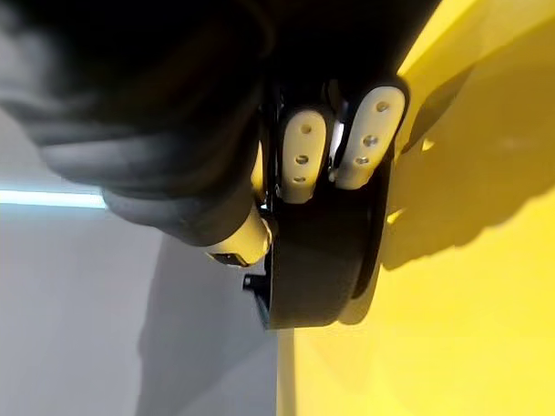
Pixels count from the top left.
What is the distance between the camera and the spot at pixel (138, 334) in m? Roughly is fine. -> 0.70 metres.
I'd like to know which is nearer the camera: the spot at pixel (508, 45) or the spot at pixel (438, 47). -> The spot at pixel (508, 45).
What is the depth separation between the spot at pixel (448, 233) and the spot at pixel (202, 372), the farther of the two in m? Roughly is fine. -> 0.56 metres.
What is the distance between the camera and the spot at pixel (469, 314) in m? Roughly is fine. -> 0.10 metres.
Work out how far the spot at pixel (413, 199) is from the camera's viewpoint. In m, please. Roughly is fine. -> 0.14 metres.
